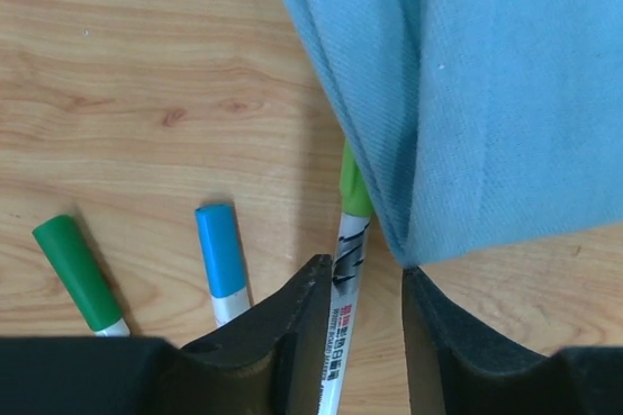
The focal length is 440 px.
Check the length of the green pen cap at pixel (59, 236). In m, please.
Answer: Approximately 0.041 meters.
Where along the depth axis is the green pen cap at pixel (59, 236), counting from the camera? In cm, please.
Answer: Approximately 14.6 centimeters.
